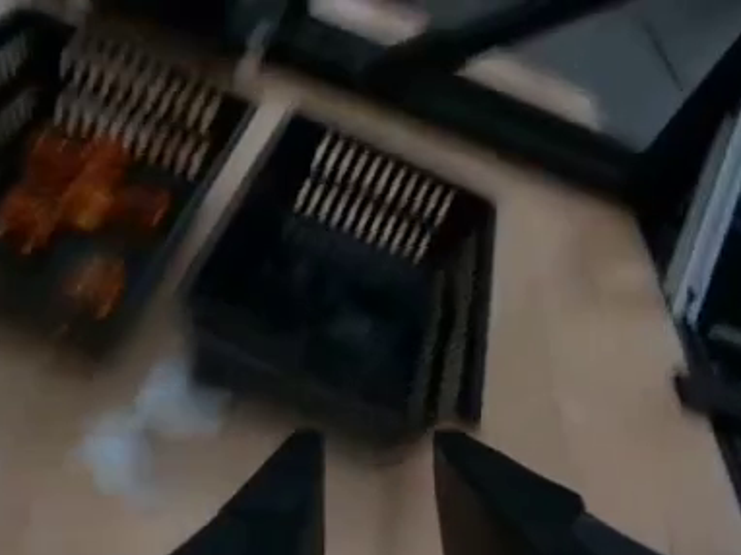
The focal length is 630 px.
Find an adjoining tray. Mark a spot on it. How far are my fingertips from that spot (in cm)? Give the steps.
Where the fingertips would meet: pixel (404, 463), depth ≈ 11.0 cm
Adjoining tray: pixel (338, 290), depth ≈ 30.6 cm
Ahead = object depth − fingertip depth = 30.6 − 11.0 = 19.6 cm
Right of the fingertips ≈ -1.4 cm
Down from the fingertips ≈ -5.0 cm
Total distance = √(ahead² + right² + down²) = √(19.6² + (-1.4)² + (-5.0)²) = 20.3 cm
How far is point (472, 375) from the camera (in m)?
0.23
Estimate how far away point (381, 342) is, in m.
0.29
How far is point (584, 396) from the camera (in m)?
0.33
